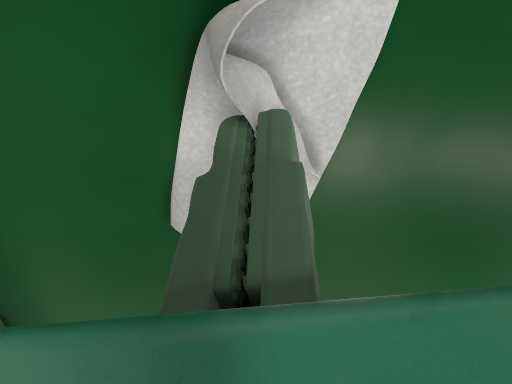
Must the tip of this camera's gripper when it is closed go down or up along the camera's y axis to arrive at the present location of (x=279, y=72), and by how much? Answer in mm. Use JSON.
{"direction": "up", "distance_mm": 19}

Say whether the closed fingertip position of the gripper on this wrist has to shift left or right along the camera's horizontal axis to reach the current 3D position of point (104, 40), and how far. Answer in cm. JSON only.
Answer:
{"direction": "left", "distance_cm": 6.4}

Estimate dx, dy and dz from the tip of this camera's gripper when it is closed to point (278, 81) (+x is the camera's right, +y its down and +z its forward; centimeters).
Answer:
(0.7, -1.6, 1.1)

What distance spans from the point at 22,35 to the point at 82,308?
0.684ft

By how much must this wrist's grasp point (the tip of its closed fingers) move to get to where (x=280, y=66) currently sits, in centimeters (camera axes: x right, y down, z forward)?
(0.8, -2.1, 0.5)

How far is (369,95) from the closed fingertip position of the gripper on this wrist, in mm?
51

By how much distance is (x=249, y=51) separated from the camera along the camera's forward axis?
0.462ft

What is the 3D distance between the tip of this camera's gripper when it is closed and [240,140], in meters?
0.037

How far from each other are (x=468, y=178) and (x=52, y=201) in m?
0.227

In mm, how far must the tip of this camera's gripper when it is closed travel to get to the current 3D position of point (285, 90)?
22

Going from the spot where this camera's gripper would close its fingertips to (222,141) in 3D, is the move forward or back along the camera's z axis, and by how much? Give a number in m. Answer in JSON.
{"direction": "back", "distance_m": 0.032}

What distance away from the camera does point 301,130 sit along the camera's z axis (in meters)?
0.170

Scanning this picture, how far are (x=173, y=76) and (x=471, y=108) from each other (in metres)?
0.131

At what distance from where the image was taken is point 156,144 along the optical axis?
0.180 m

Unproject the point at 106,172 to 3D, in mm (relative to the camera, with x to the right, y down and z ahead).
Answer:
(-79, -10, 193)

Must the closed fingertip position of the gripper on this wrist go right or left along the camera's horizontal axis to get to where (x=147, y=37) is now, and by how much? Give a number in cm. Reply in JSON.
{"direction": "left", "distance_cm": 4.6}

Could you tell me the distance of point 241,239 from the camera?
8.4 cm

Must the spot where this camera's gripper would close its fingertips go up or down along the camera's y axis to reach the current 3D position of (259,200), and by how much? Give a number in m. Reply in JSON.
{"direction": "down", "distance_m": 0.032}

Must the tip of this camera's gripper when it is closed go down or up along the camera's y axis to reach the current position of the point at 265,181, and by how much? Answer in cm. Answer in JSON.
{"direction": "down", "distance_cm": 2.8}

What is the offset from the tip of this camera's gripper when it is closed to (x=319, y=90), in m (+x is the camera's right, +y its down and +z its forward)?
(0.025, -0.013, 0.014)
